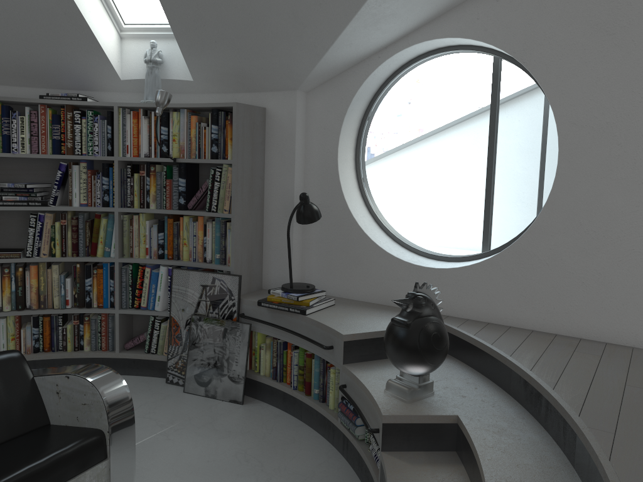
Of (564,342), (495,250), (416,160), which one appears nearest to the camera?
(564,342)

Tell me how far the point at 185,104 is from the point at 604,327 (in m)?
3.06

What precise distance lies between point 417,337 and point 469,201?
70.6 feet

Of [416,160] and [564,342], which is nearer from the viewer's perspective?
[564,342]

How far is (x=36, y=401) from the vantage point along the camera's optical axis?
2.60 m

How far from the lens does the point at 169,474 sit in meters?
2.91

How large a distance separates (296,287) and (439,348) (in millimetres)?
1292

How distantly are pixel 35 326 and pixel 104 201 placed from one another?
3.49ft

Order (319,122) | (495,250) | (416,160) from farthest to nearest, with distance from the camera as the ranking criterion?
1. (416,160)
2. (319,122)
3. (495,250)

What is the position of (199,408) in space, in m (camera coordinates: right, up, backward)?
(-0.81, -1.23, -3.71)

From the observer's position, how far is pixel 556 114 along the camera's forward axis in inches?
126

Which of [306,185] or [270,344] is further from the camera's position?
[306,185]

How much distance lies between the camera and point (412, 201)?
24018 millimetres

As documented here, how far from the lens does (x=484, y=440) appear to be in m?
2.30

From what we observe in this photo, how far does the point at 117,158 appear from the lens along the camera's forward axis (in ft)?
13.4

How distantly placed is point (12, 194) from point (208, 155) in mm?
1444

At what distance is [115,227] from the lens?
13.6 ft

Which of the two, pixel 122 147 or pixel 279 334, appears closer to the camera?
pixel 279 334

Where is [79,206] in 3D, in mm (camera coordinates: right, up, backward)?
(-1817, 136, -4179)

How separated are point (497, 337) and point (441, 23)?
6.41ft

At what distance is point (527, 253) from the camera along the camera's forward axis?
3.33m

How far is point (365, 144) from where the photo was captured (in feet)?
70.8

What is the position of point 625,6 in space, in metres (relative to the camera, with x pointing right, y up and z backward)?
(1.62, 1.16, -2.97)
